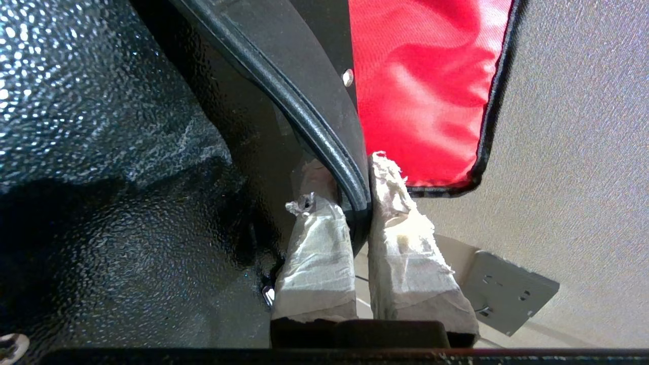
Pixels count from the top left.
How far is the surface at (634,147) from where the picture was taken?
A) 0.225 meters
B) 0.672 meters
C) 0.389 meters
A

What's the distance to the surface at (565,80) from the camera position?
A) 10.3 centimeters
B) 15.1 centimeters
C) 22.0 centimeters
C

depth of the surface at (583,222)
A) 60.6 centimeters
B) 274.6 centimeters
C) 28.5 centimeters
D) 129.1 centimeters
C

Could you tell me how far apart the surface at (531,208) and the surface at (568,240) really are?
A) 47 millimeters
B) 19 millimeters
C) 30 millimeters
A

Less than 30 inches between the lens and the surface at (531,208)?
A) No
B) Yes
B

